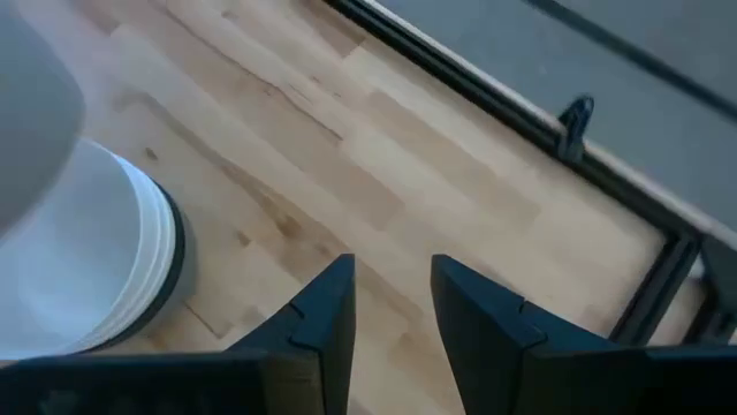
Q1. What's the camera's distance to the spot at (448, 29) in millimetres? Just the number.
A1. 1512

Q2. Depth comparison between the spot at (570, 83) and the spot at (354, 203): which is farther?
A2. spot at (570, 83)

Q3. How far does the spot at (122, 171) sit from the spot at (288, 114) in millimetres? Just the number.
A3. 188

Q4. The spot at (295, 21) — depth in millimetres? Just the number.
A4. 465

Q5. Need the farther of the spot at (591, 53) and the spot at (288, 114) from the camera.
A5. spot at (591, 53)

